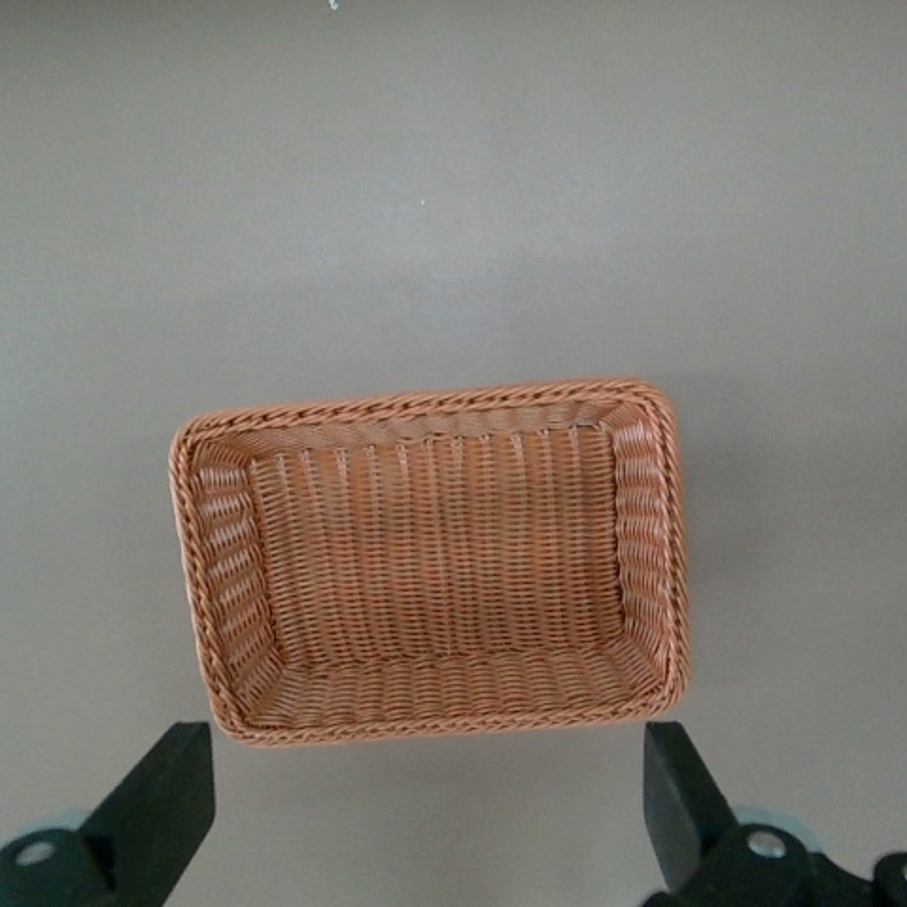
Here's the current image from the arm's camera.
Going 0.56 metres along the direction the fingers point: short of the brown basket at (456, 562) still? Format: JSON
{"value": false}
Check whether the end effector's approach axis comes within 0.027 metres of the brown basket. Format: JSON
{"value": false}
